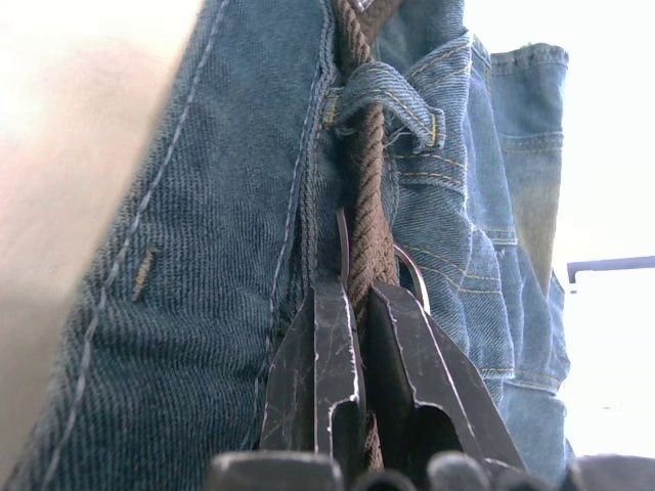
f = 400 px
Comparing the spot at pixel [270, 353] and the spot at pixel [90, 426], the more distant object is the spot at pixel [270, 353].
In camera coordinates, the spot at pixel [372, 44] has a depth of 5.4 inches.
The depth of the spot at pixel [310, 374] is 2.5 inches.
The Euclidean distance from the spot at pixel [310, 374] to the spot at pixel [90, 426] measures 1.5 inches.
The picture puts the spot at pixel [419, 44] at a depth of 5.8 inches.
The distance between the lens and the spot at pixel [66, 120] is 2.9 inches.
The straight-line distance between the spot at pixel [419, 44] and the spot at pixel [66, 120] is 4.8 inches.
